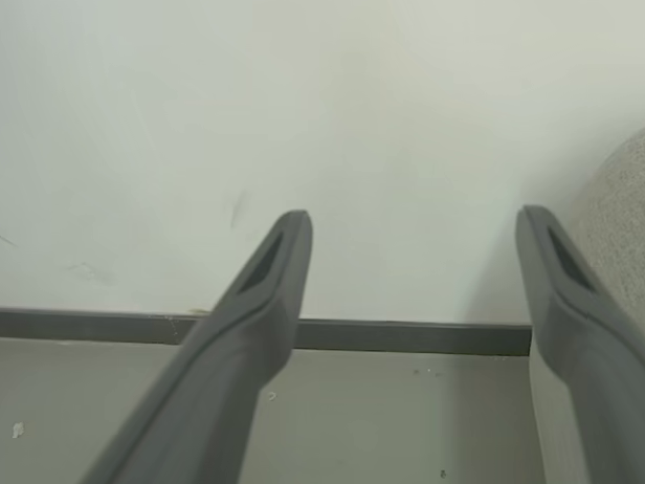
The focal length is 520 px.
What's the distance from my viewpoint to pixel [571, 149], in centimeters? Round it.
About 35 cm
What's the distance from my viewpoint to pixel [622, 270], in centimeters? Round it.
About 23 cm
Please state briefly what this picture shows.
The picture shows two grey gripper fingers in front of a pale wall with a dark grey baseboard and a grey floor.
Does the camera see pixel [274, 263] from a shorter distance than the pale wall @ [135, 19]?
Yes
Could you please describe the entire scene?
A two-fingered grey gripper extends into view, facing a pale wall that bears a few scuff marks. A dark grey baseboard runs along the bottom of the wall, above a grey floor with small specks on it. At the right edge, part of a rounded, light grey object with a textured surface is visible.
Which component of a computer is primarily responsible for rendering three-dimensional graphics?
The graphics processing unit (GPU).
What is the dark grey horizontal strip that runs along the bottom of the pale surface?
It is a baseboard.
